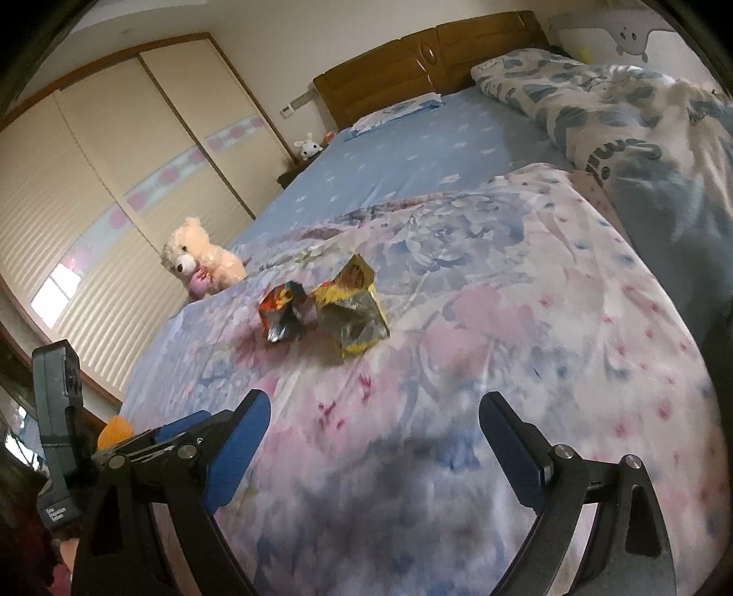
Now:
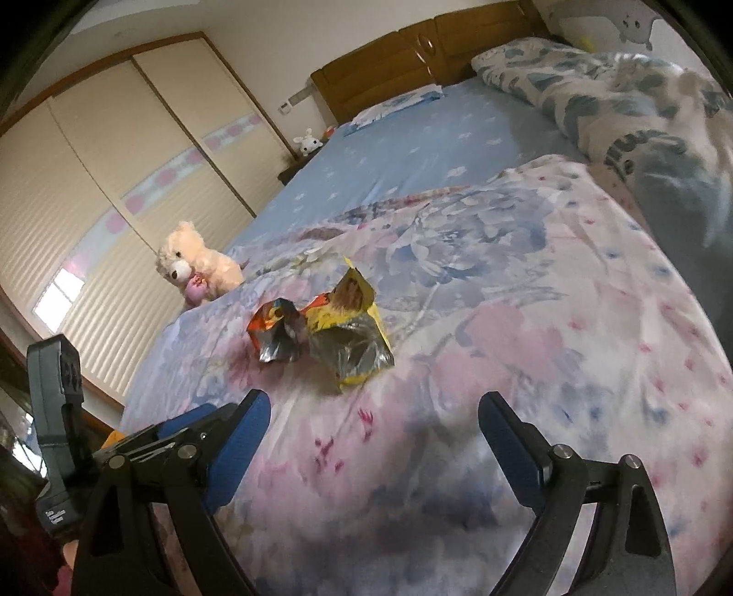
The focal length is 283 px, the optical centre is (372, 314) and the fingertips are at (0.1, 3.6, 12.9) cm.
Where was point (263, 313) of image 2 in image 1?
[274, 295]
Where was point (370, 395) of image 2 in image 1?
[369, 363]
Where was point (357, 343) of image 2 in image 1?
[357, 322]
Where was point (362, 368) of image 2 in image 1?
[362, 340]
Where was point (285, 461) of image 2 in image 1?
[290, 425]
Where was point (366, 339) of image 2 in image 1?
[365, 318]
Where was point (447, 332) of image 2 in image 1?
[435, 310]
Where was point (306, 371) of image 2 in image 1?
[311, 346]
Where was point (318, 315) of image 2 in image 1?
[326, 293]
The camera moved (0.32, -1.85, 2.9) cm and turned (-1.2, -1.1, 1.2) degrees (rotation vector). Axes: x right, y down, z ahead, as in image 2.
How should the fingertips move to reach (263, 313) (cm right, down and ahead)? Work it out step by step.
Match in image 1: (274, 295)
Lens distortion: small
Corrected for the turn = (274, 295) rotated by (1.2, 1.1, -1.2) degrees = (279, 291)
Parallax in y = 291 - 313 = -22 px
Pixels from centre = 291 - 314 = -23 px
Depth = (focal length × move down - pixels from centre × move ahead) / parallax = (283 × (-1.85) - (-23) × 2.9) / (-22) = (-523.55 - (-66.7)) / (-22) = -456.85 / (-22) = 20.8 cm
Right of the camera ≈ -8.4 cm
Down from the camera ≈ -0.1 cm
Offset = (right, down, depth) - fingertips = (-8.4, -0.1, 20.8) - (0.1, 3.6, 12.9) = (-8.5, -3.7, 7.9) cm
Would the fingertips close on that exact spot? no
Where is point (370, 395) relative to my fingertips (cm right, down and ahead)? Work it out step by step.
Match in image 1: (369, 363)
Lens distortion: small
Corrected for the turn = (369, 363) rotated by (1.2, 1.1, -1.2) degrees = (375, 357)
Parallax in y = 357 - 395 = -38 px
Pixels from centre = 357 - 314 = 43 px
Depth = (focal length × move down - pixels from centre × move ahead) / parallax = (283 × (-1.85) - 43 × 2.9) / (-38) = (-523.55 - 124.7) / (-38) = -648.25 / (-38) = 17.1 cm
Right of the camera = (x - centre x) × depth / focal length = (370 - 372) × 17.1 / 283 = -0.1 cm
Down from the camera = (y - centre y) × depth / focal length = (395 - 314) × 17.1 / 283 = 4.9 cm
Offset = (right, down, depth) - fingertips = (-0.1, 4.9, 17.1) - (0.1, 3.6, 12.9) = (-0.2, 1.3, 4.2) cm
Would the fingertips close on that exact spot? no
